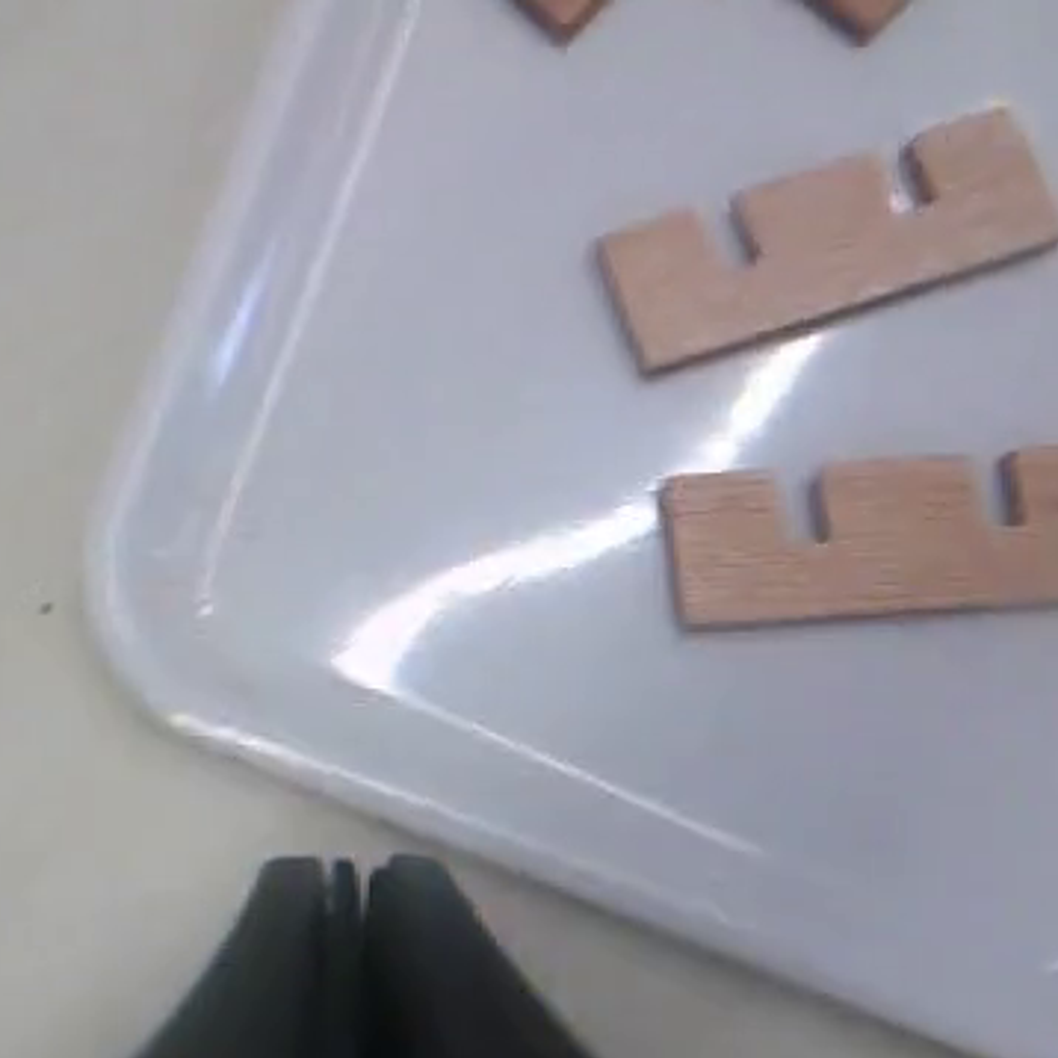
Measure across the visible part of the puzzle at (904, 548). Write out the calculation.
Actual size: about 2.7 cm
Edge pixels: (898, 460), (909, 613)
Apparent size = sqrt((909 - 898)^2 + (613 - 460)^2) = 153 px
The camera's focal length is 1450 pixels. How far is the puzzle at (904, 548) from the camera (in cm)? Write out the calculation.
Distance from the camera = focal length * actual size / apparent size = 1450 * 2.7 / 153 = 25.6 cm
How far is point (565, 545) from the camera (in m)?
0.252
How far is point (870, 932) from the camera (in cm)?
23.9
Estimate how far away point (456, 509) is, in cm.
25.3
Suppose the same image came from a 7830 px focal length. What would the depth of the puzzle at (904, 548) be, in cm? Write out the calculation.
Distance from the camera = focal length * actual size / apparent size = 7830 * 2.7 / 153 = 138.2 cm
